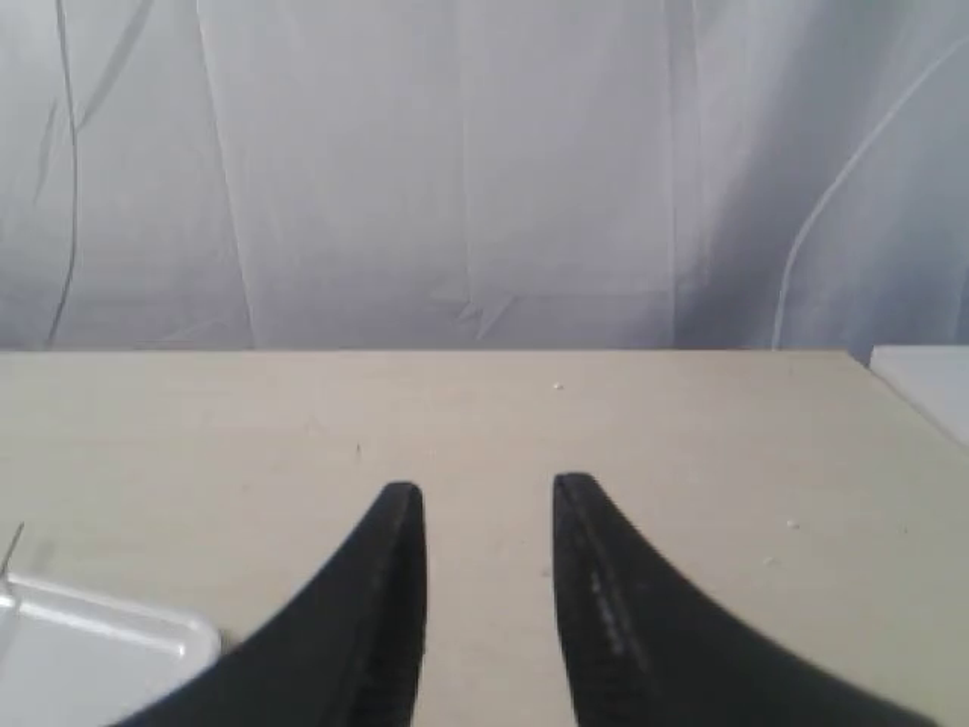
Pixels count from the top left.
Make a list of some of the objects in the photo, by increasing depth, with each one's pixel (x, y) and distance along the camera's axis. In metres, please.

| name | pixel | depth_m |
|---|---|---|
| white tray | [70, 658] | 0.370 |
| white plastic curtain | [174, 173] | 0.853 |

